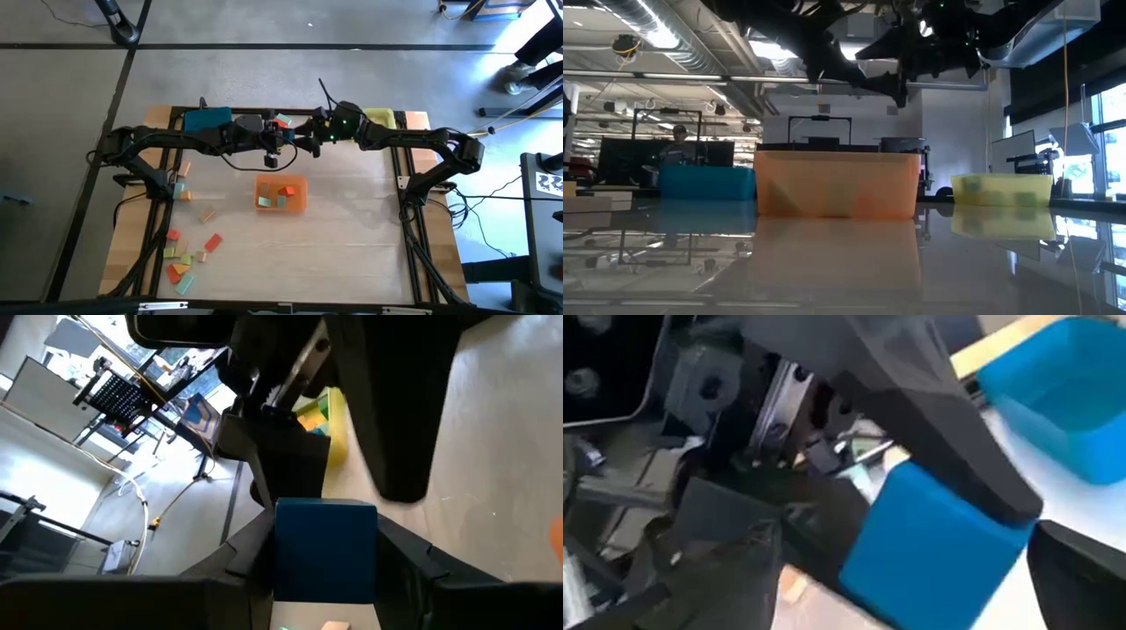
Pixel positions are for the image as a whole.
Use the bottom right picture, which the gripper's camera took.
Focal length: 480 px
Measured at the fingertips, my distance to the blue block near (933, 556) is 0.4 in.
